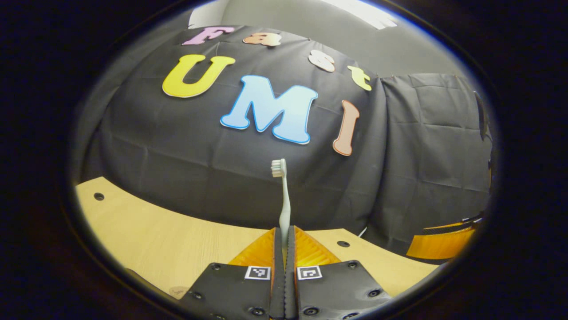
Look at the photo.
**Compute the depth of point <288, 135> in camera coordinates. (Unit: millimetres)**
Approximately 659mm.

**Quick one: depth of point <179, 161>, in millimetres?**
Around 483mm.

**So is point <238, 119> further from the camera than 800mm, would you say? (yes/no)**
no

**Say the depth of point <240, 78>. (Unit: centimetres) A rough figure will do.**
Around 56cm.

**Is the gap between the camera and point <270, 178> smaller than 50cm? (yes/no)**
no

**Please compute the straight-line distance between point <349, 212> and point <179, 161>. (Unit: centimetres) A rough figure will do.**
approx 99cm

